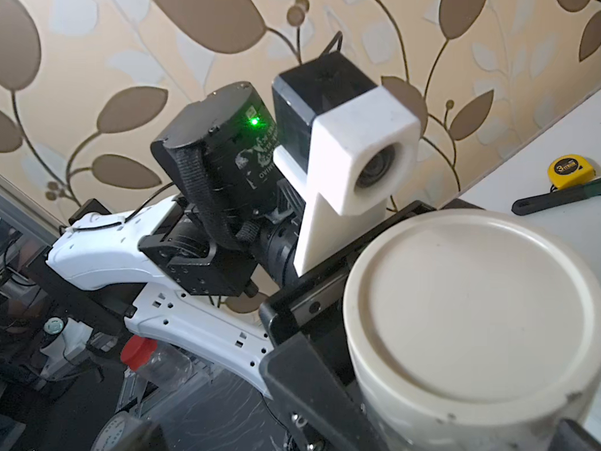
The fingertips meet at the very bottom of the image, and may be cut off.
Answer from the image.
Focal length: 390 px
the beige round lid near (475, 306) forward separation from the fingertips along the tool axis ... 39 mm
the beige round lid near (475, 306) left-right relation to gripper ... right
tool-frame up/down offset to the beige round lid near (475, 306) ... 9 mm up
